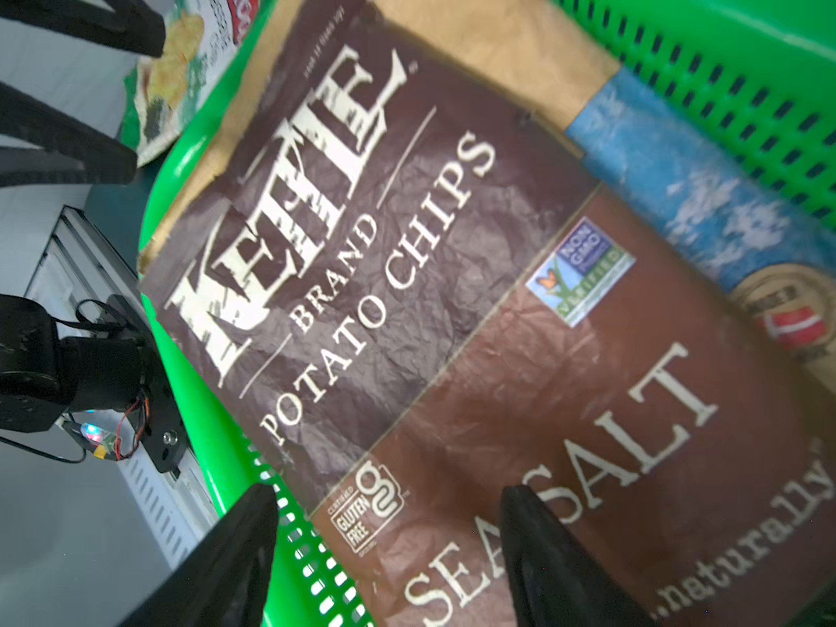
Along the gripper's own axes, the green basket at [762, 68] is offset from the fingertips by 118 mm to the right, 101 mm up and 67 mm forward.
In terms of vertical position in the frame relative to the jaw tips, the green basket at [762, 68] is further up.
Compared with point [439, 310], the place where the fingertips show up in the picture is lower.
